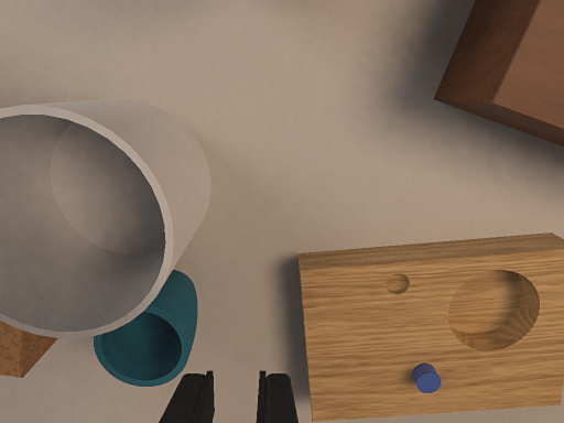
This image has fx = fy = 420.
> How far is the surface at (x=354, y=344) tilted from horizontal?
Around 0 degrees.
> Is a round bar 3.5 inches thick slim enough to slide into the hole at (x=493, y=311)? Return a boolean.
False
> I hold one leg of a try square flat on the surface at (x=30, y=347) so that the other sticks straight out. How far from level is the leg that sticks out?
Around 0 degrees.
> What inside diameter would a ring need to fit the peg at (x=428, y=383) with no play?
Around 0.5 inches.
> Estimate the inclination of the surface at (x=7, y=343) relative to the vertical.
Around 90 degrees.
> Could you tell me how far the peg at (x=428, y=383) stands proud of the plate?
Around 0.3 inches.
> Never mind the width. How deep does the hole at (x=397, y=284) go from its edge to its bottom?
Around 0.2 inches.
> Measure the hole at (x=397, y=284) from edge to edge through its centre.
Around 0.5 inches.
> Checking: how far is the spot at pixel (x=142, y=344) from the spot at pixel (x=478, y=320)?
Around 7.6 inches.
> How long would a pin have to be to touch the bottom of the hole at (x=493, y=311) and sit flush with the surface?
Around 0.7 inches.
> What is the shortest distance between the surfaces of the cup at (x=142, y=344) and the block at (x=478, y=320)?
Around 2.2 inches.
